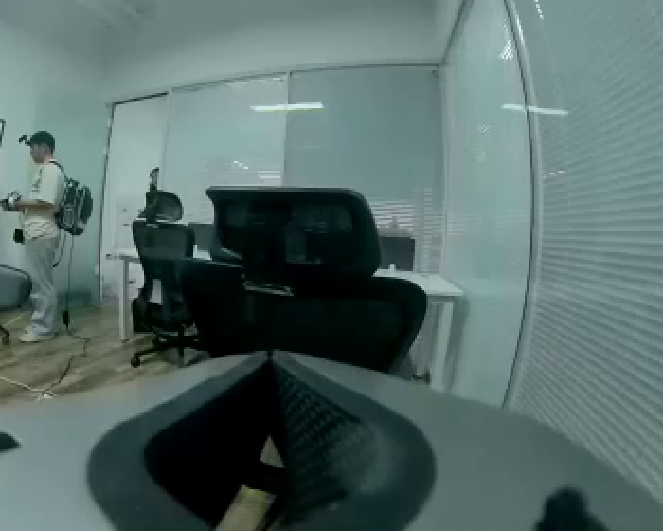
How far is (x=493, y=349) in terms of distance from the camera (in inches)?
48.05

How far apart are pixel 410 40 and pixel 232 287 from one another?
251.9 centimetres

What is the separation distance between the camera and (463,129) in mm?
1681

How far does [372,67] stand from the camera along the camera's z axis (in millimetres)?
2032

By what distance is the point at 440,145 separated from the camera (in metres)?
2.058

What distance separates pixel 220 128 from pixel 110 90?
5.890 ft

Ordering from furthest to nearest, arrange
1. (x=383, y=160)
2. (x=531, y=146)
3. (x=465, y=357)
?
(x=383, y=160), (x=465, y=357), (x=531, y=146)

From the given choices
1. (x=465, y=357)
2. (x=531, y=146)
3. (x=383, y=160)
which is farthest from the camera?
(x=383, y=160)

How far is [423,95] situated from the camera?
202.0cm

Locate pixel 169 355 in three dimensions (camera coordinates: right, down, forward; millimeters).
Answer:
(-1250, 766, 2047)

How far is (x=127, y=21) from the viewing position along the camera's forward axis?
7.156 ft

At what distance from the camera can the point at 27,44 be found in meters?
1.296

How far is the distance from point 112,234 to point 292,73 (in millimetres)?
2615

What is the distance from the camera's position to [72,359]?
1.573 metres

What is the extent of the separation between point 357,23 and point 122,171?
2880 millimetres

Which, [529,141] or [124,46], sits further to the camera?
[124,46]

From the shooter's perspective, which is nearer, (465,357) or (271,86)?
(465,357)

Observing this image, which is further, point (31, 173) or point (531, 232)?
point (31, 173)

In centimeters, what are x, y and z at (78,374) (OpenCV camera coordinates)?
(-162.5, 82.2, 144.5)

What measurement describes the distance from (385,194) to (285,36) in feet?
5.597

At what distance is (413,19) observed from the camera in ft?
6.295

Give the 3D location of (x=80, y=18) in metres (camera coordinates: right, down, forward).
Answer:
(-2.851, -2.844, 1.732)

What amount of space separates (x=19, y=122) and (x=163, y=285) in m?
2.388
